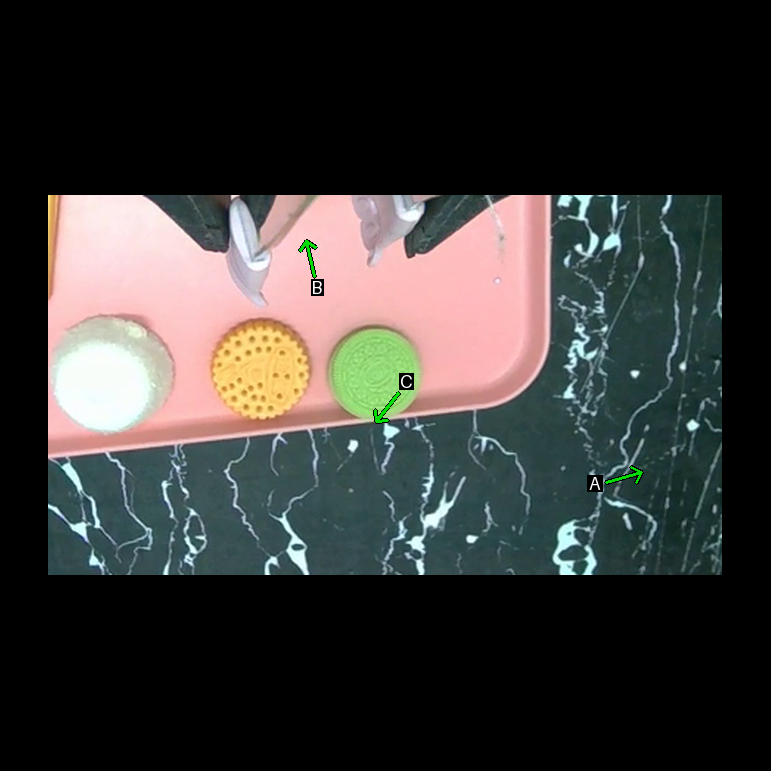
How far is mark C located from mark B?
9.6 cm
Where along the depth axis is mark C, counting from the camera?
32.6 cm
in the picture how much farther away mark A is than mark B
8.9 cm
